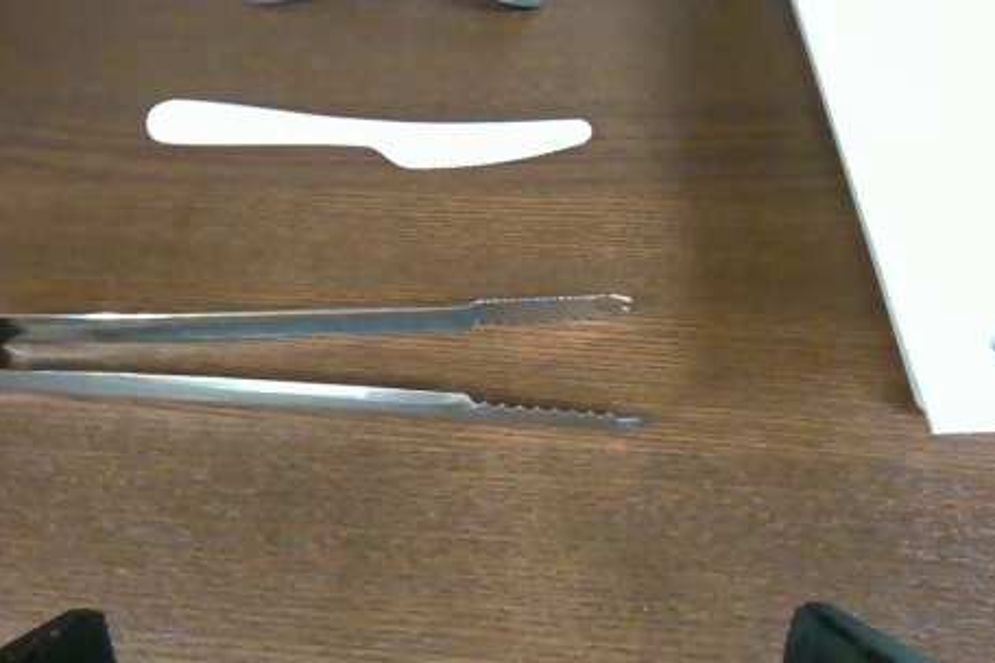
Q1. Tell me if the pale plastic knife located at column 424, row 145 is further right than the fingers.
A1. no

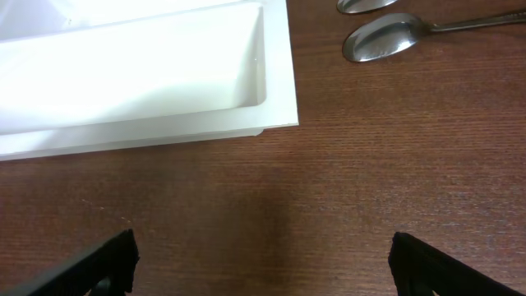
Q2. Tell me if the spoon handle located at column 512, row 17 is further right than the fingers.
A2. yes

